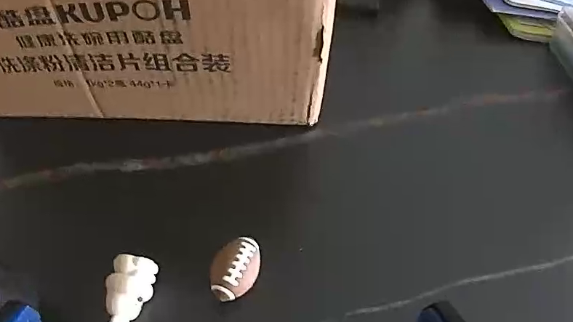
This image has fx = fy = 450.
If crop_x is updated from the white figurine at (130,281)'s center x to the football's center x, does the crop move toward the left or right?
Right.

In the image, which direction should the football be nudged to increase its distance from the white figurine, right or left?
Right.

